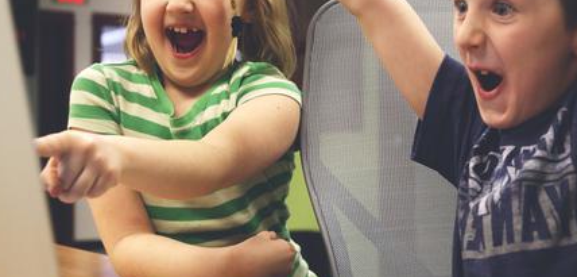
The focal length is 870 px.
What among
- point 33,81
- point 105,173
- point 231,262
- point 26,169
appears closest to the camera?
point 26,169

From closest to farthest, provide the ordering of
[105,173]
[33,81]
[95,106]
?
[105,173] < [95,106] < [33,81]

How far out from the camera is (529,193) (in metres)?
0.82

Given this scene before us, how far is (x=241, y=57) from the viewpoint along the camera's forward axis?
4.32 ft

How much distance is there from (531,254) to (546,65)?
7.1 inches

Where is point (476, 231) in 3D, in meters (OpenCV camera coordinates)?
(0.19, 0.09, 0.87)

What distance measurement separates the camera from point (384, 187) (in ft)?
3.91

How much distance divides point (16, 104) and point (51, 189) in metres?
0.24

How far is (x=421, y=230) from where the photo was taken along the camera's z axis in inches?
47.0

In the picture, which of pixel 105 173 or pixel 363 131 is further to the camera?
pixel 363 131

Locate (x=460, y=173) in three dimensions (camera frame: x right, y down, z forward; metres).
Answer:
(0.20, 0.04, 1.00)

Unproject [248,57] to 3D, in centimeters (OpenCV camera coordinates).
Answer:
(-6, -12, 132)

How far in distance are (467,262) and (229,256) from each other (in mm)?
266

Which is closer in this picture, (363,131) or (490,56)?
(490,56)

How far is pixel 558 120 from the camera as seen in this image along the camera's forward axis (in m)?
0.82

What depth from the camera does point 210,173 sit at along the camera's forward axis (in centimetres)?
100

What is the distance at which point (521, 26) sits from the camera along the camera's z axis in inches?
31.7

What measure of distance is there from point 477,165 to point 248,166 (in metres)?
0.29

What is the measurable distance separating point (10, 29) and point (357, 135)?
754 mm

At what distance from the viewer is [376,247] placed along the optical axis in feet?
3.90

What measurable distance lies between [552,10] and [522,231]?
0.21 metres

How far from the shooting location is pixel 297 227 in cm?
649

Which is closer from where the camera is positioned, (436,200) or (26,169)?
(26,169)
